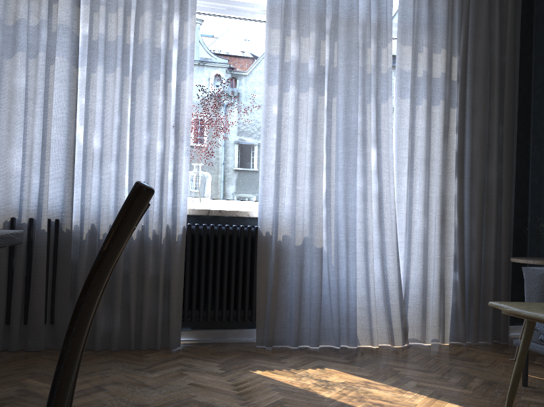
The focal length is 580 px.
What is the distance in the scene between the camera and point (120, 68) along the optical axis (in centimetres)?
345

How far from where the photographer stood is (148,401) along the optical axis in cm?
245

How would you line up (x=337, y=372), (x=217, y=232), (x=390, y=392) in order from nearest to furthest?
1. (x=390, y=392)
2. (x=337, y=372)
3. (x=217, y=232)

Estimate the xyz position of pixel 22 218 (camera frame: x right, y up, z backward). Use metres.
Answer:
(-1.38, -0.09, -3.30)

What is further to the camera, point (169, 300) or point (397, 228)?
point (397, 228)

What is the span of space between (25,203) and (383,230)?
2129mm

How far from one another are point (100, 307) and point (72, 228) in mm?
478

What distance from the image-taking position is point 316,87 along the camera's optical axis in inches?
145

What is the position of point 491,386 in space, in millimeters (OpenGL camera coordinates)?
(1080, -900, -2825)

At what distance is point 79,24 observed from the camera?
3370mm

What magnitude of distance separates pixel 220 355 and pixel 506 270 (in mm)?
2045

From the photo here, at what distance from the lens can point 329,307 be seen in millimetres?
3672

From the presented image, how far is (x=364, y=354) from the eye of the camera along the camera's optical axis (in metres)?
3.45

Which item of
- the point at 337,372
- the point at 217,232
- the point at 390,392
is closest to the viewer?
the point at 390,392

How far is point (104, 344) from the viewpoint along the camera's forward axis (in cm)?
338

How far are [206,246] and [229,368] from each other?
81cm

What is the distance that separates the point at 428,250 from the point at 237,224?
127 centimetres

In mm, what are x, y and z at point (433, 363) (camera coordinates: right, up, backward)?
(919, -910, -3281)

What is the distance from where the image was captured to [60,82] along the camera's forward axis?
340 centimetres

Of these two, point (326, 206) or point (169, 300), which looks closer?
point (169, 300)

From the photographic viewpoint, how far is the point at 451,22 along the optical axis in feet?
12.8

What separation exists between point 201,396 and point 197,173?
1538mm
